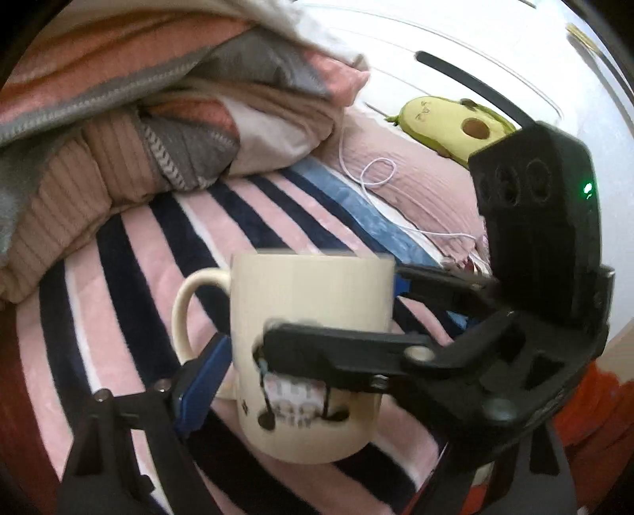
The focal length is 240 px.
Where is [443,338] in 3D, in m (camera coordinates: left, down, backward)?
(-0.146, 0.081, -0.243)

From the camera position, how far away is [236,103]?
224 millimetres

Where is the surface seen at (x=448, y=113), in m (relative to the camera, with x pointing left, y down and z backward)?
(-0.359, -0.418, -0.486)

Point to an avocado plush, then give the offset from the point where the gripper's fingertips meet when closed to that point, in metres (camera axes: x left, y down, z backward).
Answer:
(448, 127), offset (-0.344, -0.401, -0.354)

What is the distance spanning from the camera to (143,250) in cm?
17.3

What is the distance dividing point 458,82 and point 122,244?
939 millimetres

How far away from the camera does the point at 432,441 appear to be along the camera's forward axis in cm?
15.3

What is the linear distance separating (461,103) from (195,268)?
765 millimetres

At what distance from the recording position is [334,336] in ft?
0.252

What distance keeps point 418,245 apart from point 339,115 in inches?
10.22

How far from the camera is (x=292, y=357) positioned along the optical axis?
0.081 m

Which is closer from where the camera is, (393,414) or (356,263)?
(356,263)

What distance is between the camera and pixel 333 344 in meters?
0.076

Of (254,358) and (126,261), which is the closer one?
(254,358)

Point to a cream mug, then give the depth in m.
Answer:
(313, 317), 0.093 m

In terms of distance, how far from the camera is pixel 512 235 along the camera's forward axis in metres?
0.086

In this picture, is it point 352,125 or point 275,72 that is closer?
point 275,72

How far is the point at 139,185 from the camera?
0.184m

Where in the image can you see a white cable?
(377,174)

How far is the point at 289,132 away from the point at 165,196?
183mm

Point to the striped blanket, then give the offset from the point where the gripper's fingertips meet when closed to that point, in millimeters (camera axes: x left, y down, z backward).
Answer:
(131,277), offset (147, -27, -22)

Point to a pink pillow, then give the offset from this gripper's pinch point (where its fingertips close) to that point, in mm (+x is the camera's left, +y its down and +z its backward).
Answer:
(400, 182), offset (-144, -180, -246)
